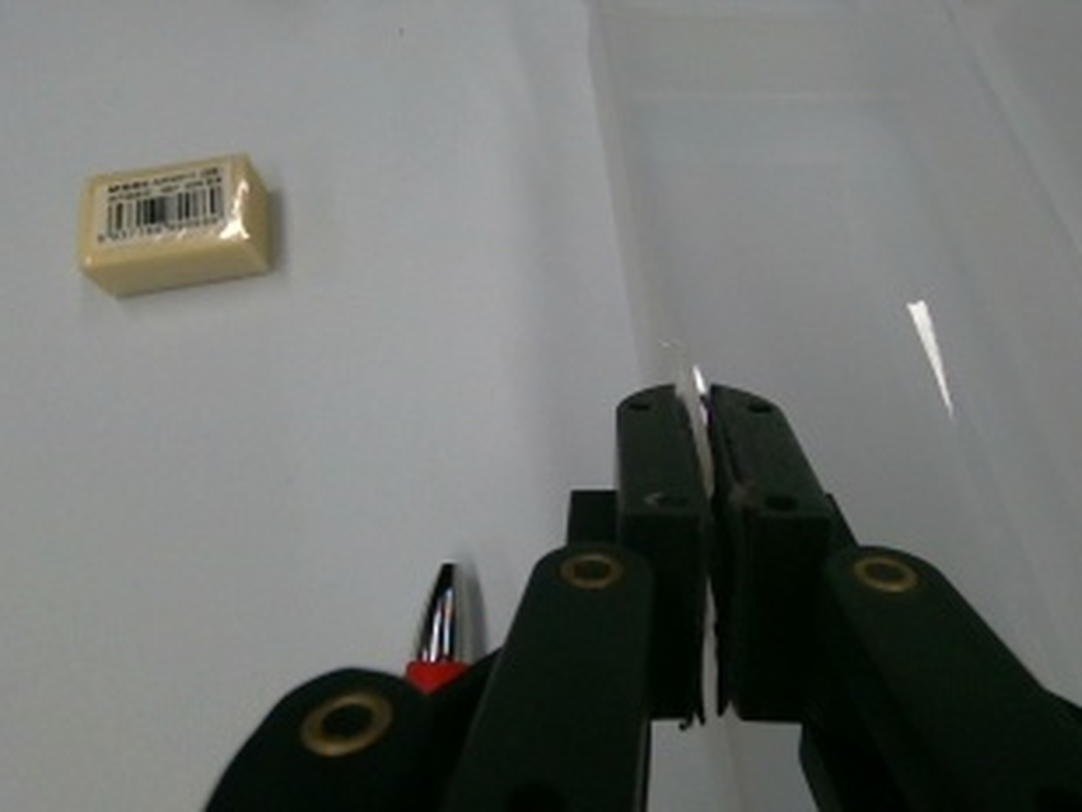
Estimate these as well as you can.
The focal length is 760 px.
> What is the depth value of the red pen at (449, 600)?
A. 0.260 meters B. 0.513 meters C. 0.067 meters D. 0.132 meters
D
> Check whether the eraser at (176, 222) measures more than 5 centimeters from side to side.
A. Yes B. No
B
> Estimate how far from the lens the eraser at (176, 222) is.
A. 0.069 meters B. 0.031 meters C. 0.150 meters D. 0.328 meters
C
